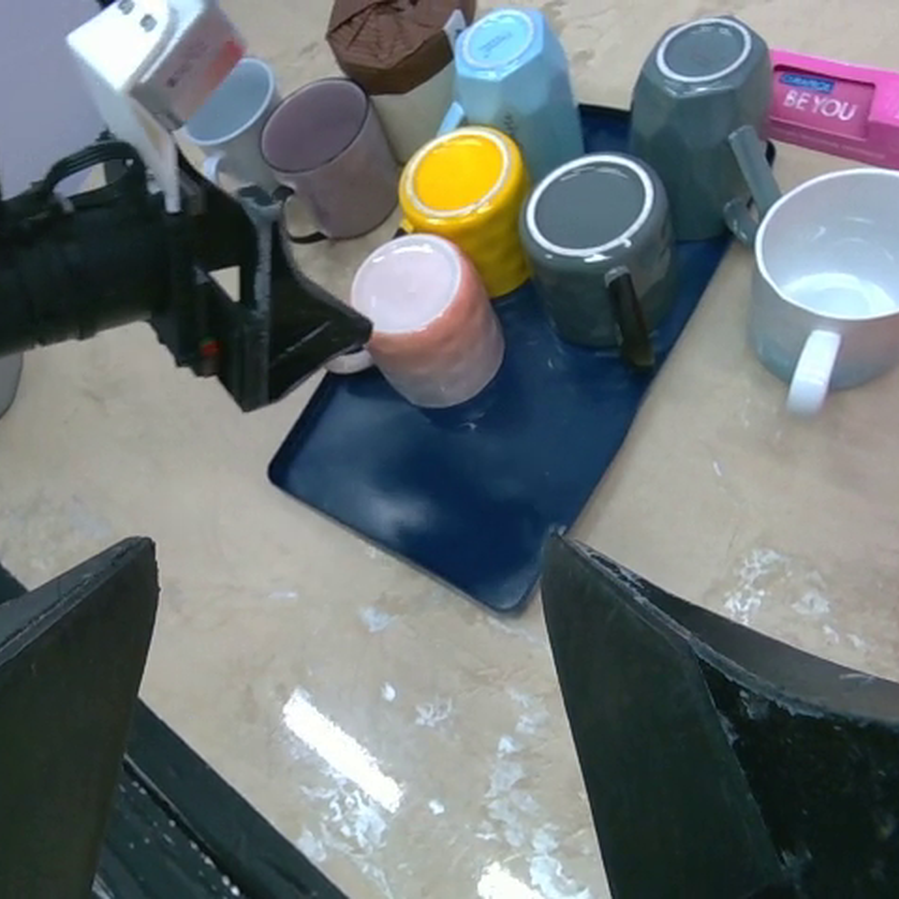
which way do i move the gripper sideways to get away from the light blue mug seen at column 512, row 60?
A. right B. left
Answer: B.
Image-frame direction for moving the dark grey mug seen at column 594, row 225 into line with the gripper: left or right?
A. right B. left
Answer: B.
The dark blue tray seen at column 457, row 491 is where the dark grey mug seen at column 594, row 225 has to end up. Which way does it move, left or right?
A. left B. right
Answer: A.
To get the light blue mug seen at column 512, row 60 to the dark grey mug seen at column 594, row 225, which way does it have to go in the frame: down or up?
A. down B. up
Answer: A.
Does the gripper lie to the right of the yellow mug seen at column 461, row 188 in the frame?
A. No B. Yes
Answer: A.
